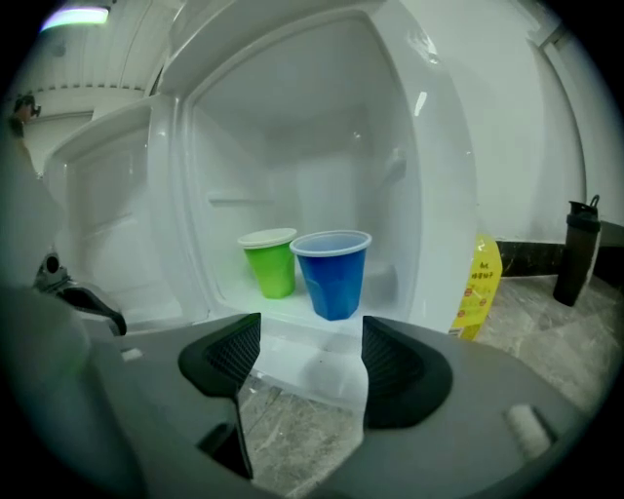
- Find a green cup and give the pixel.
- (272, 262)
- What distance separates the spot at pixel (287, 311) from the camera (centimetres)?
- 15.5 cm
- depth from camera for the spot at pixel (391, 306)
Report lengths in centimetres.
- 14.1 cm
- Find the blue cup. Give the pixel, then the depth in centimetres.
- (333, 275), 11.7 cm
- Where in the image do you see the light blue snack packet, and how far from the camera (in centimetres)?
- not in the image
